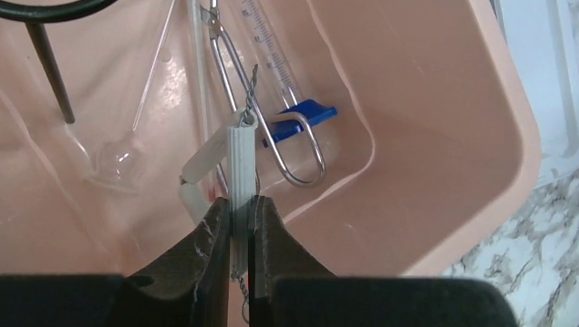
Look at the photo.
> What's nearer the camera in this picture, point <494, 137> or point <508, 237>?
Point <494, 137>
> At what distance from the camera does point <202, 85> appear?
About 10.3 inches
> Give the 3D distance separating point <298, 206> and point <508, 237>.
About 9.3 inches
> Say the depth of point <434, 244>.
About 6.6 inches
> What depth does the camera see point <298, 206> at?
About 10.2 inches
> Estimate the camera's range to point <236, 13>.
About 10.4 inches
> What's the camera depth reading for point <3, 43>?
About 8.5 inches
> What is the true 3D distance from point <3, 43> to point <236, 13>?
About 5.6 inches
